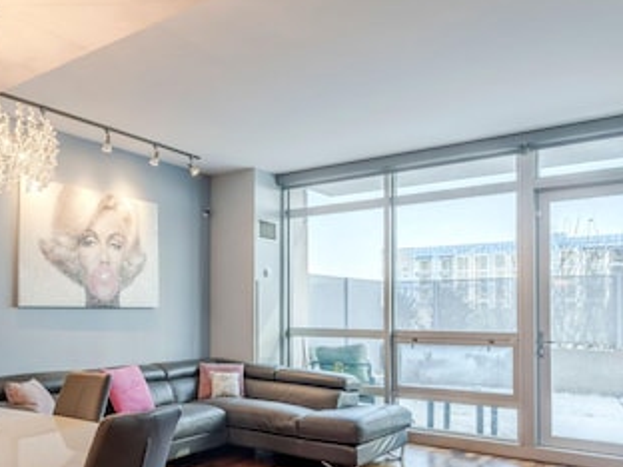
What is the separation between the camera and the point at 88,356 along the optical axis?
16.6ft

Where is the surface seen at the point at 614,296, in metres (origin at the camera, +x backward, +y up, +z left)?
(-5.30, -0.54, -2.38)

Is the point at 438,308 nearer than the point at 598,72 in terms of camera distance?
No

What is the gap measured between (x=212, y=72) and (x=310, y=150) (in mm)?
2157

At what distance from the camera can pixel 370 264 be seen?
20.9 feet

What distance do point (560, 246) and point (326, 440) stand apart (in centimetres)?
263

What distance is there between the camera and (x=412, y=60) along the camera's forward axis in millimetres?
3943

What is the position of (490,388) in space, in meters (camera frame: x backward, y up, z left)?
(-5.63, -1.42, -1.57)

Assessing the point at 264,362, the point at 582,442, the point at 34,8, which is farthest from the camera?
the point at 264,362

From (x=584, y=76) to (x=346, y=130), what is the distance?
1748mm

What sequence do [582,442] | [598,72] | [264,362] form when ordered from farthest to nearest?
1. [264,362]
2. [582,442]
3. [598,72]

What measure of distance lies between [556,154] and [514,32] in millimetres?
2278

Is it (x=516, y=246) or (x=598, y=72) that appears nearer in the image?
(x=598, y=72)

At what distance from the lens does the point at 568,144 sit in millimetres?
5600

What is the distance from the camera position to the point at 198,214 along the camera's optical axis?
21.7ft

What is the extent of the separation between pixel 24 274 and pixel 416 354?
373cm

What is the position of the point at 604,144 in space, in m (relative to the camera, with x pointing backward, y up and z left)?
(-5.49, 0.68, -2.31)

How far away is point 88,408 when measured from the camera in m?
2.80

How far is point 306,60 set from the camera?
385 centimetres

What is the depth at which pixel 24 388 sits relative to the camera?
3.86 metres

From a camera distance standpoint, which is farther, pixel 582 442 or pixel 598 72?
pixel 582 442

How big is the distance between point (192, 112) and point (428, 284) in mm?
2844

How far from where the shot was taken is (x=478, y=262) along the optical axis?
5.86m
